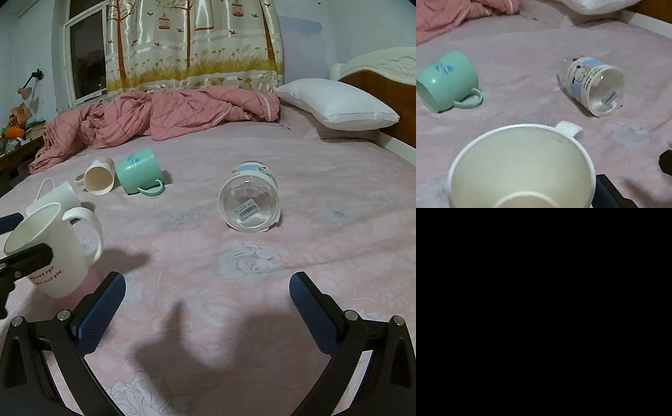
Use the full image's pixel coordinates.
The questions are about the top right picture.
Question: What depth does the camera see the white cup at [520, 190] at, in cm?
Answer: About 14.4 centimeters.

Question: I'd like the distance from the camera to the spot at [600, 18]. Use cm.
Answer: About 97.3 centimeters from the camera.

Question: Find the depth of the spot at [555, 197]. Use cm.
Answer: 13.8 centimeters, roughly.

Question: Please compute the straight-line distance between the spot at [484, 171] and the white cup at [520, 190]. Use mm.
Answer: Approximately 34 millimeters.

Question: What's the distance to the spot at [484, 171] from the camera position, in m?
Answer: I'd say 0.127 meters.

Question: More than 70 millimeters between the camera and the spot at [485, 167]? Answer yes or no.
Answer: Yes.

